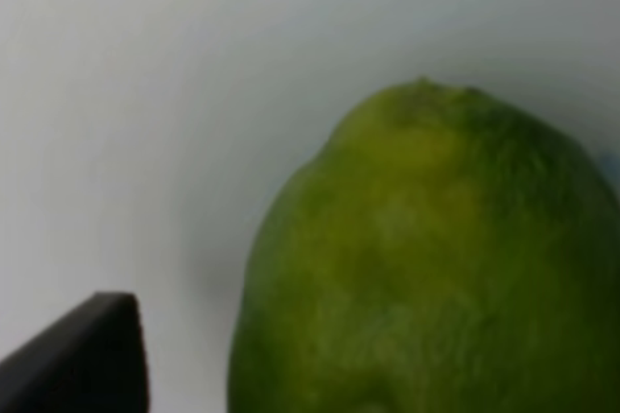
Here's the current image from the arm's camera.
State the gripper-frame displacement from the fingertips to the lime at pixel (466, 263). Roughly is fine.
right by 0 centimetres, up by 3 centimetres, back by 2 centimetres
